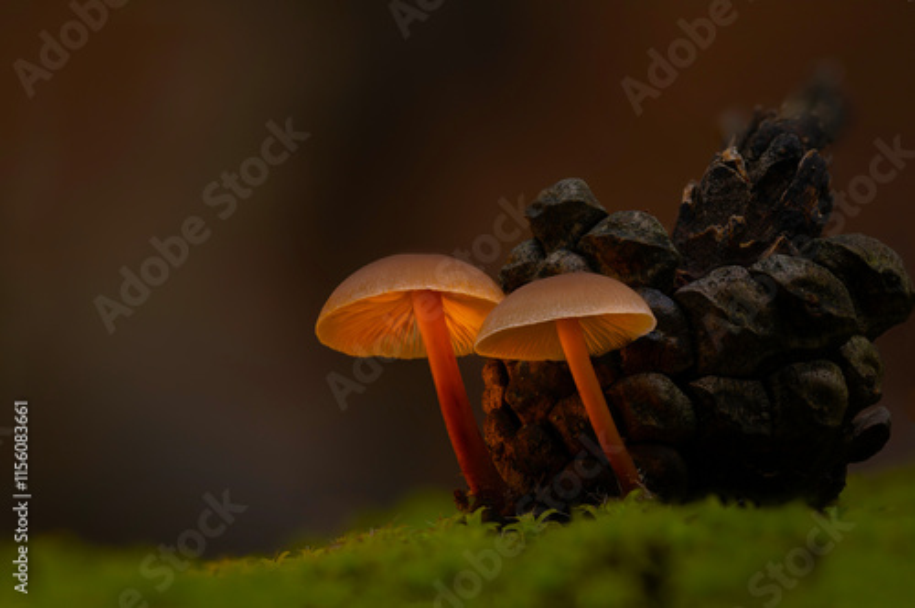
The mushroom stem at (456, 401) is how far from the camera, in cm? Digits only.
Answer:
10.4
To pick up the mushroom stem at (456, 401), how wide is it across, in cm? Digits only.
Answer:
0.3
